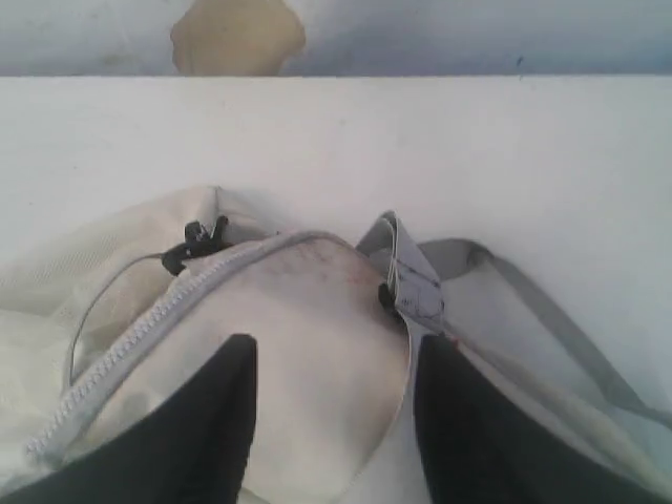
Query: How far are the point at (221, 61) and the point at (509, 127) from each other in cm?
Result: It comes to 28.1 cm.
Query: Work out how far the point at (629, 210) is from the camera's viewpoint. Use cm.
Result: About 47.6 cm.
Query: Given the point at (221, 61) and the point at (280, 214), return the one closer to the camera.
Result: It looks like the point at (280, 214) is nearer.
